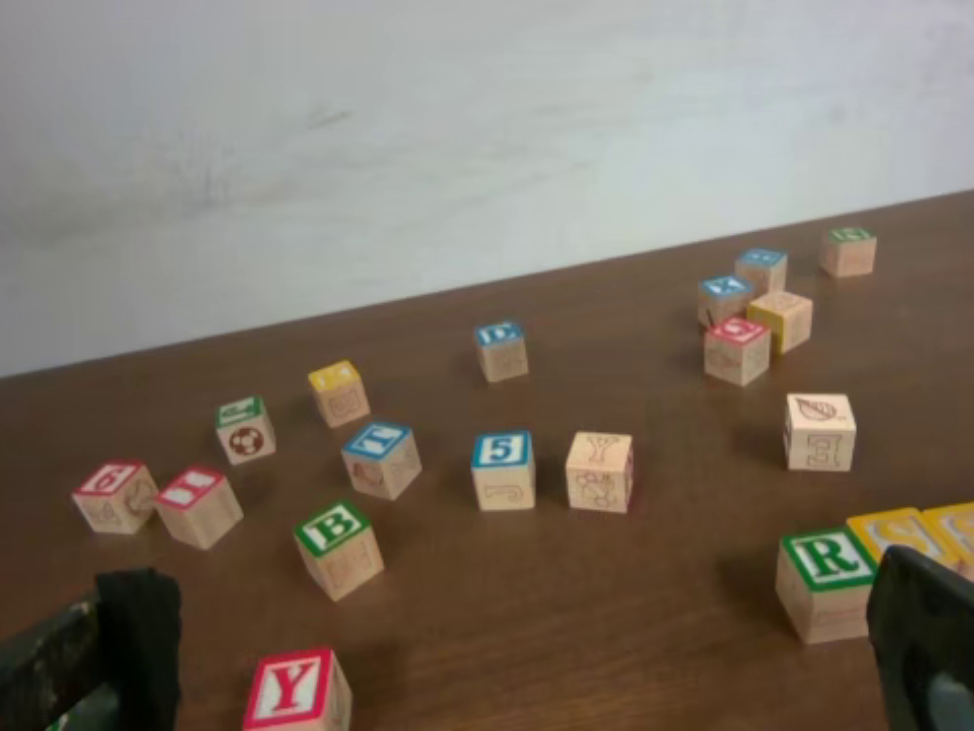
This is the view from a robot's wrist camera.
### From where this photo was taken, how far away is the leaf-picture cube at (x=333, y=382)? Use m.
0.444

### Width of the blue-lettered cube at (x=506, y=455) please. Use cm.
3.2

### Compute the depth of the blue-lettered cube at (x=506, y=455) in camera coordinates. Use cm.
34.9

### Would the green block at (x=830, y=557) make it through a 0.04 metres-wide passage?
yes

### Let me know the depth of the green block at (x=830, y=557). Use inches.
10.3

